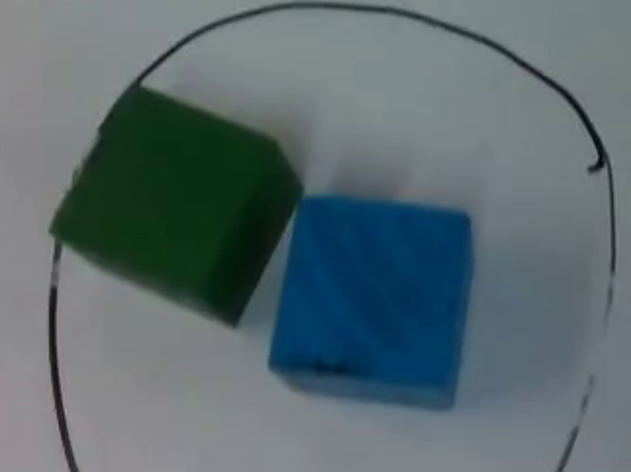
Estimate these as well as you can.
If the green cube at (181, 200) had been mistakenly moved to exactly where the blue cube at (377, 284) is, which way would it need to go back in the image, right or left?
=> left
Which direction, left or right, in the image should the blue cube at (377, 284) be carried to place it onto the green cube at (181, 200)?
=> left
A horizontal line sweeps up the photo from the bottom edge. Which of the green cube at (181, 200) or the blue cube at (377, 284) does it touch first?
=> the blue cube
